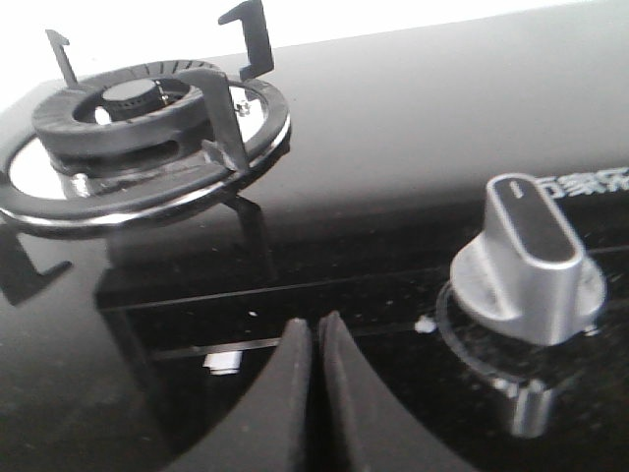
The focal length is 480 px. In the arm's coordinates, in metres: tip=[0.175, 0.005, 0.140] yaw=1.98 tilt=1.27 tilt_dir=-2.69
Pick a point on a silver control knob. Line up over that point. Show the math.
Silver control knob: at (551, 277)
Where the gripper would land: (330, 446)
Error right in the picture ≈ 0.060 m
Error up in the picture ≈ 0.014 m
Picture right, in the arm's axes = (cos(yaw), sin(yaw)) = (cos(1.98), sin(1.98)) = (-0.398, 0.917)
Picture up, in the arm's axes = (-sin(yaw), cos(yaw)) = (-0.917, -0.398)
Move = error right × picture right + error up × picture up = 0.060 × (-0.398, 0.917) + 0.014 × (-0.917, -0.398) = (-0.037, 0.049) m
Goal = tip + move = (0.175, 0.005) + (-0.037, 0.049) = (0.138, 0.054) m
Distance to move = √((-0.037)² + 0.049²) = 0.061 m
Lined up to begin with (within 0.02 m)? 0.061 ≥ 0.02, so no
